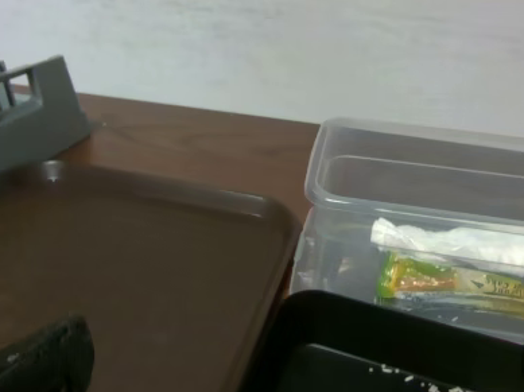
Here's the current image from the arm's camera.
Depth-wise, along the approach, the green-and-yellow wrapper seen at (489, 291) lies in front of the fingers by 18.4 cm.
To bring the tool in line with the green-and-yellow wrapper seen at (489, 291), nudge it right.
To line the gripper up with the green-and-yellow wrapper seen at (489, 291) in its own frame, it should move 13.3 cm to the right and 12.1 cm down.
